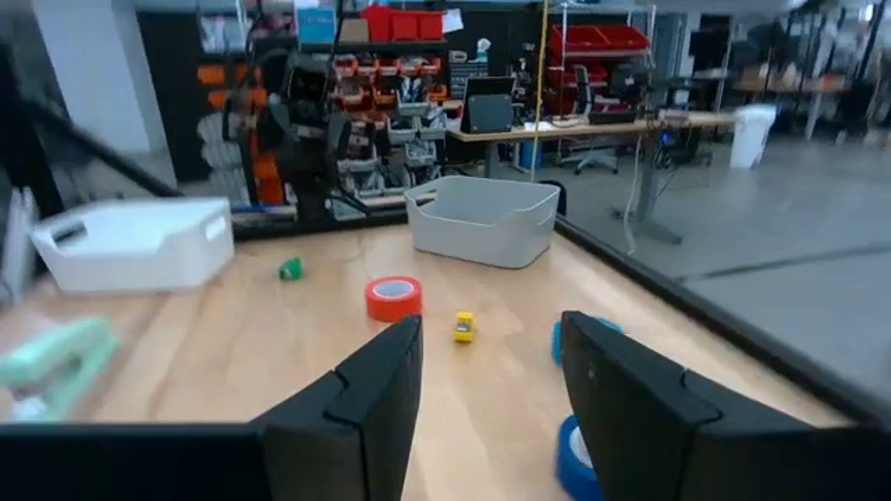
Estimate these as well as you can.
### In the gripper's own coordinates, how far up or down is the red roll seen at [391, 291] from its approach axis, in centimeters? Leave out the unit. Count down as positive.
15.2

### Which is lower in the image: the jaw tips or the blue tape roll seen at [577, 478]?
The blue tape roll seen at [577, 478].

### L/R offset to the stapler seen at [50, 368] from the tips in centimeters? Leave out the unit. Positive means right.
-32.5

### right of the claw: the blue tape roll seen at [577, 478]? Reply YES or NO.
YES.

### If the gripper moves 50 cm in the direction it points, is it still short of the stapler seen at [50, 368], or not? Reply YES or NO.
NO.

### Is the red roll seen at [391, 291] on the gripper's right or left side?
left

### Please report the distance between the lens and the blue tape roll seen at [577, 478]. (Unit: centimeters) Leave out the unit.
26.4

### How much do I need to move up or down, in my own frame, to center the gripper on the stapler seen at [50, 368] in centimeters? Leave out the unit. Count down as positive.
15.4

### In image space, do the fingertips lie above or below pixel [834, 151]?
Below.

